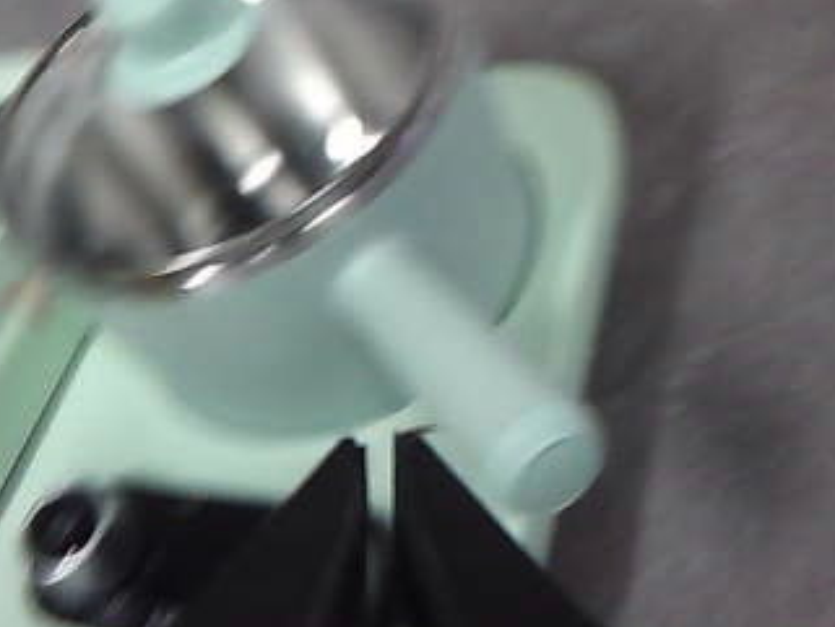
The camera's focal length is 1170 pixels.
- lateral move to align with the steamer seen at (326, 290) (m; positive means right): -0.014
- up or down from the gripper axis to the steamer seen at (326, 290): down
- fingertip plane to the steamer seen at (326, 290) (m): 0.182
